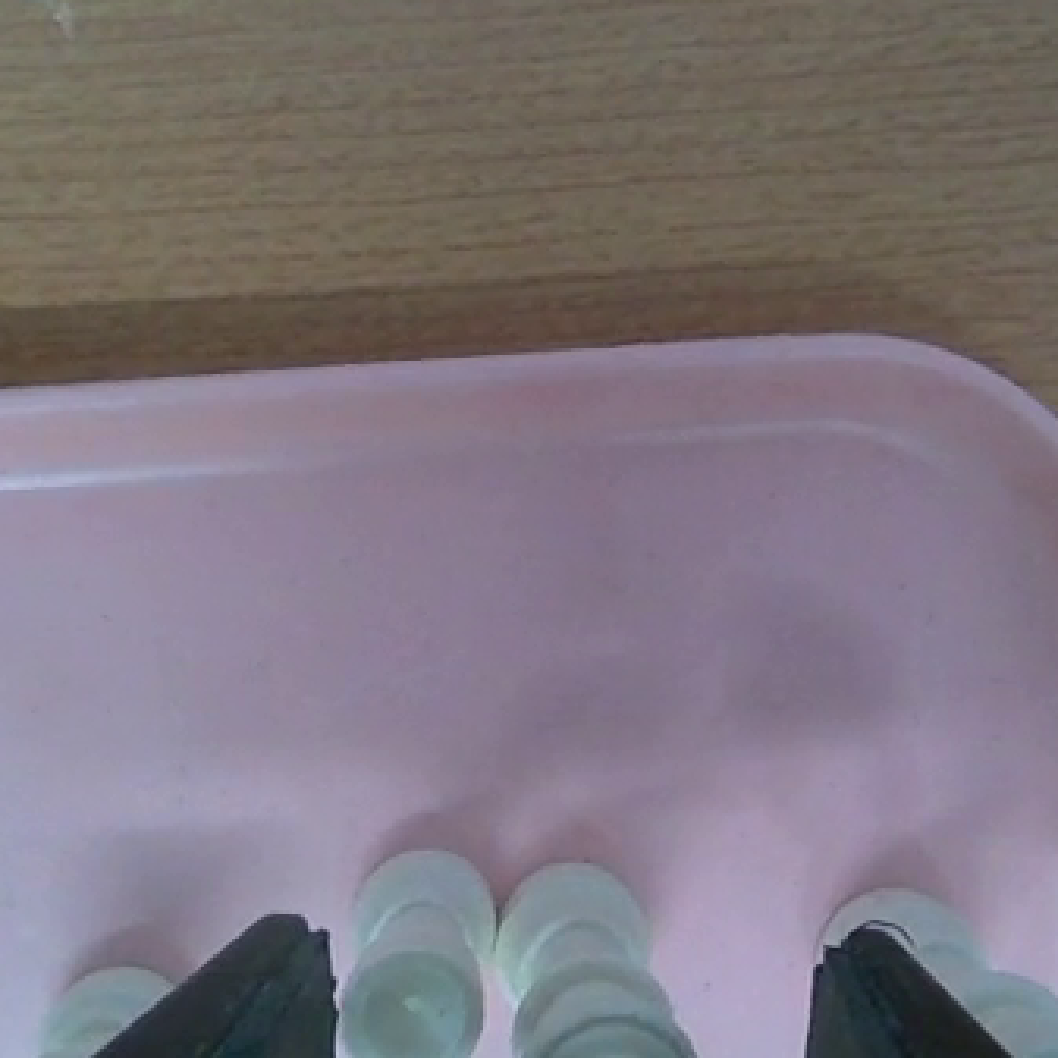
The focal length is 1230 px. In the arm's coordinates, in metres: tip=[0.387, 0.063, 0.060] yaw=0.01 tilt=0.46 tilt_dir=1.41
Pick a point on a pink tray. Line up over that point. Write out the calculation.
Pink tray: at (39, 685)
Spot straight below the gripper: (578, 960)
Offset right in the picture ~ -0.059 m
Offset up in the picture ~ 0.020 m
Picture right, in the arm's axes = (cos(yaw), sin(yaw)) = (cos(0.01), sin(0.01)) = (1.000, 0.010)
Picture up, in the arm's axes = (-sin(yaw), cos(yaw)) = (-0.010, 1.000)
Move = offset right * picture right + offset up * picture up = -0.059 * (1.000, 0.010) + 0.020 * (-0.010, 1.000) = (-0.059, 0.019) m
Goal = tip + move = (0.387, 0.063) + (-0.059, 0.019) = (0.328, 0.082) m
Distance to move = sqrt((-0.059)**2 + 0.019**2) = 0.062 m
Lined up before the move (within 0.02 m)? 0.062 >= 0.02, so no
